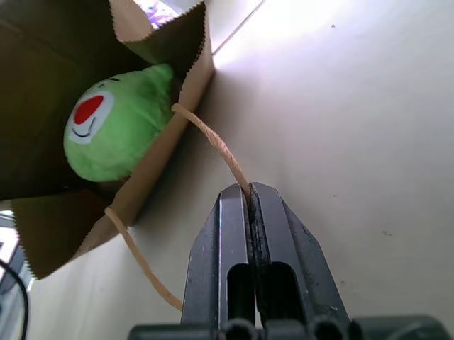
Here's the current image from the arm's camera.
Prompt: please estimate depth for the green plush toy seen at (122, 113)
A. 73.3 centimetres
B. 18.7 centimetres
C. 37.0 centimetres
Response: B.

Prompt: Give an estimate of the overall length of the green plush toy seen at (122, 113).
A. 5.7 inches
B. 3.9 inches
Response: B.

